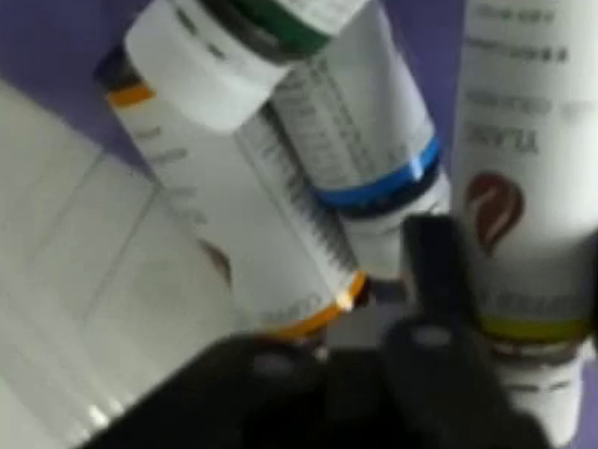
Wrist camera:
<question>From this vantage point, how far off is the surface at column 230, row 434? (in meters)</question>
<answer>0.109 m</answer>
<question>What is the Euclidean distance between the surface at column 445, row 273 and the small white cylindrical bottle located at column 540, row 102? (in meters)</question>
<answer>0.028 m</answer>
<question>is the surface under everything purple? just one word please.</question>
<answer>yes</answer>
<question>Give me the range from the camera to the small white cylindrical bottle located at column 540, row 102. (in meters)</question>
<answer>0.153 m</answer>
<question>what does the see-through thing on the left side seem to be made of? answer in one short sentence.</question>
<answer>it seems to be made of clear plastic.</answer>
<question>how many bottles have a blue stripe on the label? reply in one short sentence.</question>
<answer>there is one bottle with a blue stripe.</answer>
